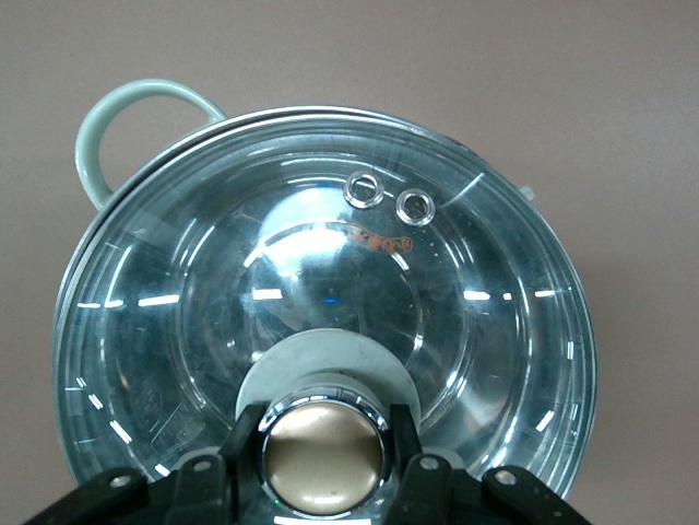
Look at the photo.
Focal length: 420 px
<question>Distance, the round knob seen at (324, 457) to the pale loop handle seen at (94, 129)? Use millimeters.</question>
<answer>approximately 168 mm</answer>
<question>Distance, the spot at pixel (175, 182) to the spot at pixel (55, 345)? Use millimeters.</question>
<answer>approximately 91 mm</answer>
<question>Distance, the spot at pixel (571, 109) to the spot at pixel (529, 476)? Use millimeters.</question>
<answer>approximately 295 mm</answer>
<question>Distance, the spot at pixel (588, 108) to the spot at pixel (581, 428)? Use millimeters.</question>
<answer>approximately 239 mm</answer>
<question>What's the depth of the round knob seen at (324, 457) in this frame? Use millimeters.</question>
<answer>approximately 131 mm</answer>
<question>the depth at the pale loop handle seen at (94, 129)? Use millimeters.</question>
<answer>approximately 185 mm</answer>
